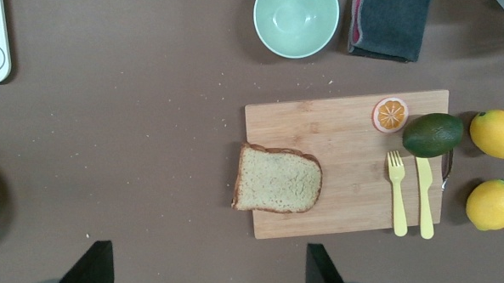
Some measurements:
Q1. On which side, left or right, of the fingers is the wooden cutting board at <335, 130>?
A: right
B: left
A1. A

Q2. How far forward of the tool tip is the wooden cutting board at <335, 130>, along the tool axis?
A: 196 mm
B: 378 mm
A2. B

